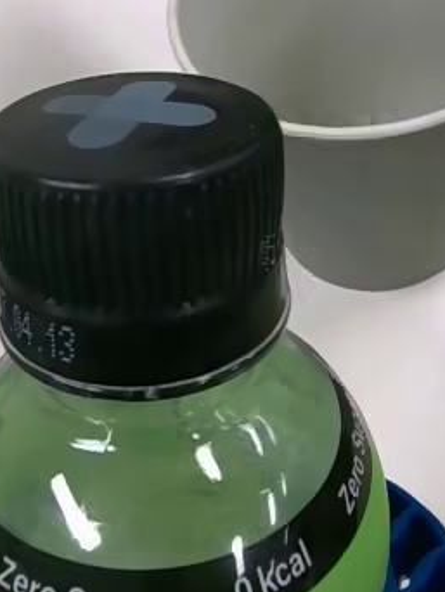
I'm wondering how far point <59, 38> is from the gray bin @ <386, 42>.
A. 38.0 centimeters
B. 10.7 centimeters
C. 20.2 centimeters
A
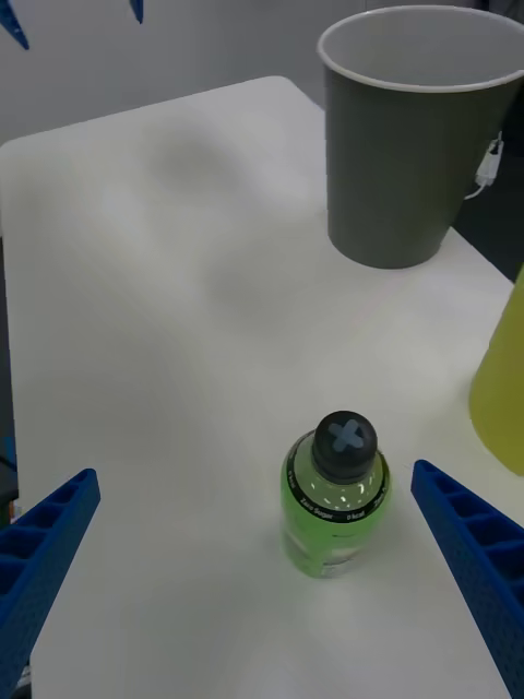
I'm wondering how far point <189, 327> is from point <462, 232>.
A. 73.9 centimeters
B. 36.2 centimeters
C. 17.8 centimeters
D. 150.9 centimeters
D
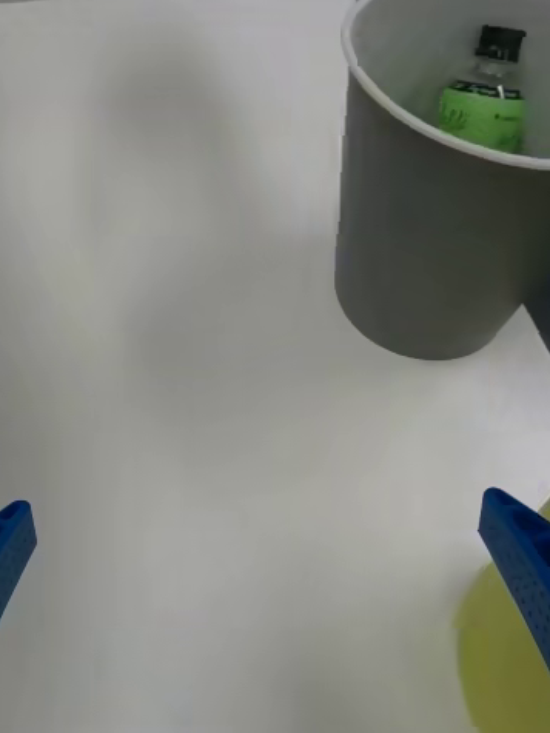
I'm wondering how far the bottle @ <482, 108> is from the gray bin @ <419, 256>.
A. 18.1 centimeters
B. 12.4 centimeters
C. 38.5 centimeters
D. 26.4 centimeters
B
